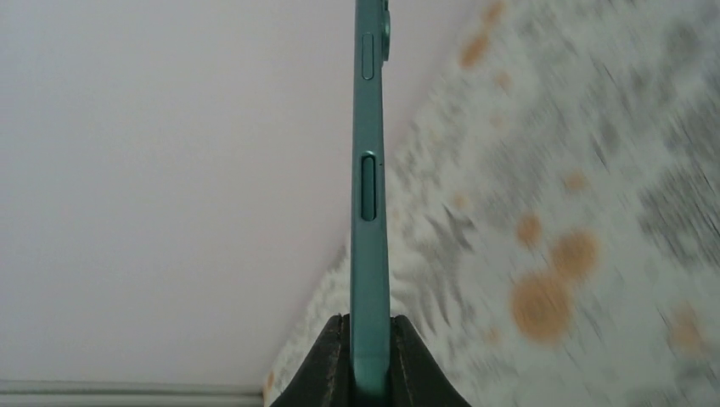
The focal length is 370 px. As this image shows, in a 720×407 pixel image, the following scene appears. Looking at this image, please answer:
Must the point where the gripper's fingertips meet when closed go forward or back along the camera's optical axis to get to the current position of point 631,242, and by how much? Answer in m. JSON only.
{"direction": "forward", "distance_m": 0.113}

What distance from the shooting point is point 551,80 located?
0.936 feet

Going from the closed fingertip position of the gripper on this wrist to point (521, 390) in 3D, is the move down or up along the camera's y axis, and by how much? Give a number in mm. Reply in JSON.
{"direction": "down", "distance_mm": 89}

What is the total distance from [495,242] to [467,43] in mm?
226

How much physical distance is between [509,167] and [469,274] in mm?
94

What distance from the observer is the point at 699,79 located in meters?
0.20

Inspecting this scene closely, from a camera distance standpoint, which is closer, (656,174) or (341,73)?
(656,174)

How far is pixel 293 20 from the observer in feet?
1.15

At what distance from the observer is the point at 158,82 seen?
0.34 meters

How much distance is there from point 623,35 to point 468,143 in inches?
5.51

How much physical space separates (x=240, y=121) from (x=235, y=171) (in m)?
0.06

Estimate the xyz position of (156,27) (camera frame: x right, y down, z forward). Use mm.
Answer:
(-181, -155, 322)

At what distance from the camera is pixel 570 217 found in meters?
0.24

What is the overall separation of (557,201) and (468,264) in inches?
3.49

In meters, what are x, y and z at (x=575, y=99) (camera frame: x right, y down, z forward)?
(0.155, -0.074, 0.263)

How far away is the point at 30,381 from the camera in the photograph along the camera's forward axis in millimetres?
492

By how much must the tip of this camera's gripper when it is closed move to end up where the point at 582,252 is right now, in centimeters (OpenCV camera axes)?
(13.8, -0.3, 13.5)

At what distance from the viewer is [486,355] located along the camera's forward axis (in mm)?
269

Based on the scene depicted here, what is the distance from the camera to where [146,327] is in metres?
0.50

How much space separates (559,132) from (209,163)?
340 millimetres

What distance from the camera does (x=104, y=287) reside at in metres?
0.45

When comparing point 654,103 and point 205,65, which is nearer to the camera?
point 654,103

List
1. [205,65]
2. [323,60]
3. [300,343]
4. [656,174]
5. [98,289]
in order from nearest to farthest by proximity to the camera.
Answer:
[656,174]
[205,65]
[323,60]
[98,289]
[300,343]

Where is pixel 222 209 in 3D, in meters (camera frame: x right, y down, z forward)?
(-0.166, 0.009, 0.438)

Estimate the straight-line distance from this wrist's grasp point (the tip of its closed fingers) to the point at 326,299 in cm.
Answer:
42.8

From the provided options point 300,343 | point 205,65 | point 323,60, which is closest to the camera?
point 205,65

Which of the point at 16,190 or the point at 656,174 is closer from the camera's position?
the point at 656,174
